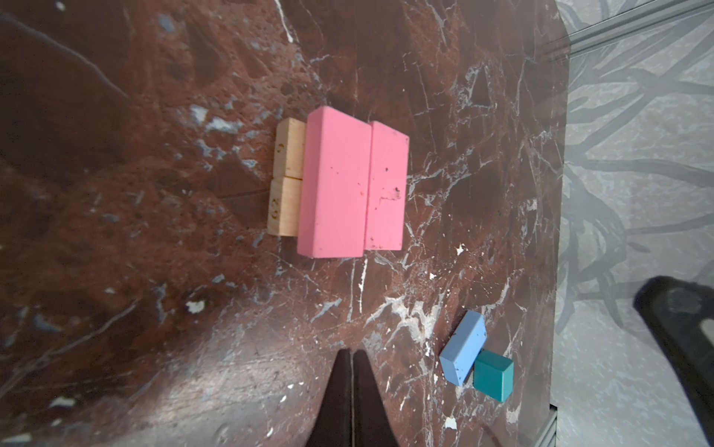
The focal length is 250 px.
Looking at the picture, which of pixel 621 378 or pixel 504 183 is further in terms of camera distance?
pixel 621 378

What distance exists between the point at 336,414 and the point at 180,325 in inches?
2.91

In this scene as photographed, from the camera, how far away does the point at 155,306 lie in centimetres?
9.4

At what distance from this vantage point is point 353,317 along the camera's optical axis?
0.521 ft

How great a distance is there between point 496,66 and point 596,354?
558 millimetres

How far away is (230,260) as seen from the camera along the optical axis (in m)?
0.111

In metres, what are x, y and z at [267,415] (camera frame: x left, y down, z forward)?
(0.044, 0.089, 0.124)

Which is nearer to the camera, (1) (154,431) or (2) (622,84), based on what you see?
(1) (154,431)

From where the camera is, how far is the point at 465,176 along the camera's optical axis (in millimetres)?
245

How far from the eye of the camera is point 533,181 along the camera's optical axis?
38.3 cm

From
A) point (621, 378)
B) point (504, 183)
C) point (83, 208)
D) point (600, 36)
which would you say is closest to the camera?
point (83, 208)

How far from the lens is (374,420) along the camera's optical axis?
2.47 inches

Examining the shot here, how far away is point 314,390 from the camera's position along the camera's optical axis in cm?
14.2

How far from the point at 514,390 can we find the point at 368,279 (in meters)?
0.349

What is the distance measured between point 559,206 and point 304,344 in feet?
1.875

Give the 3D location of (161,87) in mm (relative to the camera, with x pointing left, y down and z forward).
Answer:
(73, -47, 93)

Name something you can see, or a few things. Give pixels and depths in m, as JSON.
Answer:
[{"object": "tan bars", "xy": [287, 178], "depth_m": 0.111}]

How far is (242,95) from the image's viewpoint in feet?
0.366
